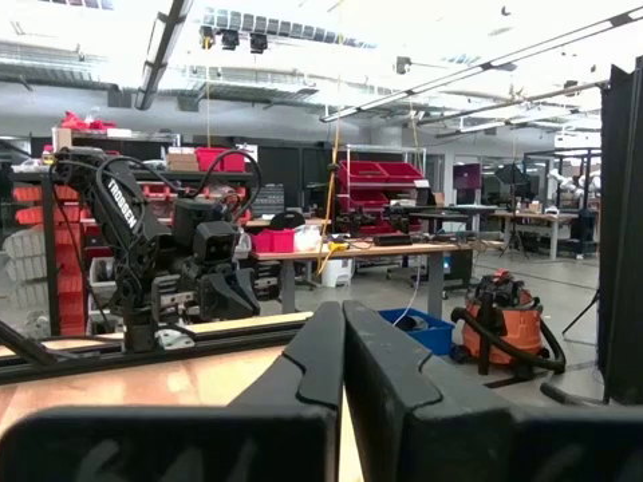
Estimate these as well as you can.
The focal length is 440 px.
Does the point at (610, 176) lie farther from the camera than the point at (252, 102)?
no
Distance, the point at (73, 59) to the point at (91, 186)?
4.59 meters
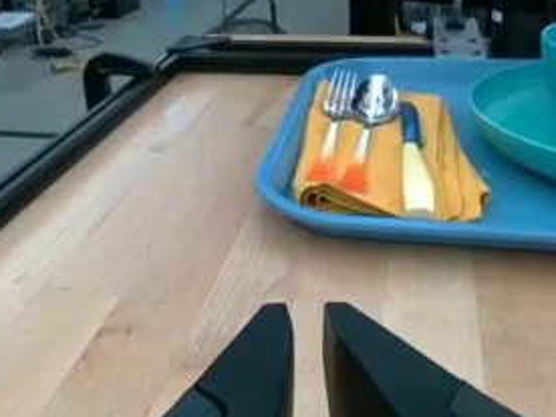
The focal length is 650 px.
Does the point at (418, 258) lie farther from the camera than the point at (434, 125)?
no
Distance, the point at (23, 411) to the point at (164, 7)?
4.88 meters
